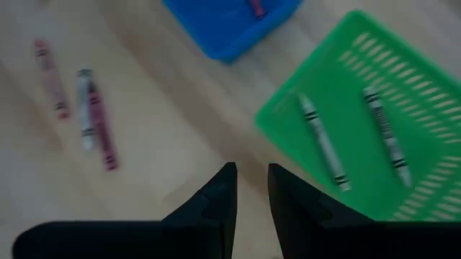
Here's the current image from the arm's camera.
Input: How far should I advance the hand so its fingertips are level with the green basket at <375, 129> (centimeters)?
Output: 10.0 cm
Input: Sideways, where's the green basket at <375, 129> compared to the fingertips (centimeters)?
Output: 11.7 cm right
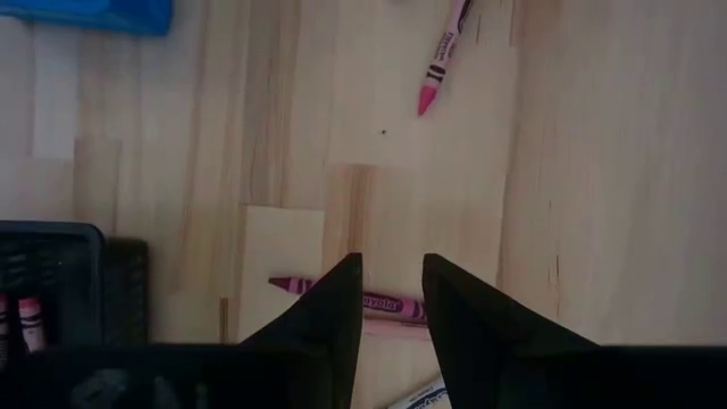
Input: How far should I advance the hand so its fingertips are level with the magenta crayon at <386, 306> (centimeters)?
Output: 6.5 cm
